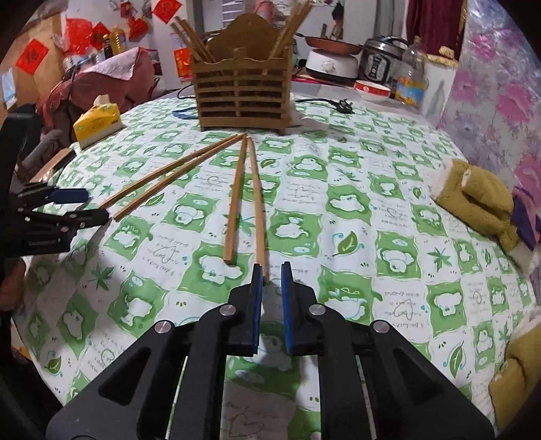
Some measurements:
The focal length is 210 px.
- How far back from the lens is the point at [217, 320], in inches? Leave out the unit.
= 2.6
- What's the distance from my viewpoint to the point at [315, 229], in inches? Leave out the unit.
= 6.5
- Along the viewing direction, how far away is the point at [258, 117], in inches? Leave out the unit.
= 11.3
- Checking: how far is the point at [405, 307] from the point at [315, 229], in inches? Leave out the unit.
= 3.7
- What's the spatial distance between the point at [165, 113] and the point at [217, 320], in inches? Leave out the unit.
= 19.1
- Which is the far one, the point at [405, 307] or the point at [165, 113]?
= point at [165, 113]
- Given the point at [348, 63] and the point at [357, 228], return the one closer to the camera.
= point at [357, 228]
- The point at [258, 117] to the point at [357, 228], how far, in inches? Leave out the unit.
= 8.7
